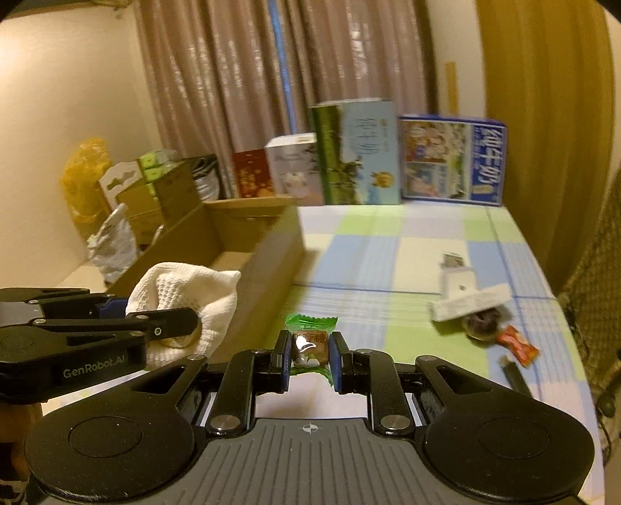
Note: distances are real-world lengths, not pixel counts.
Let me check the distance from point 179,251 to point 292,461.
Around 0.543 m
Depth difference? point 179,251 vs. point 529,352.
Around 0.218 m
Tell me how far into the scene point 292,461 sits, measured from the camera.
Around 0.046 m
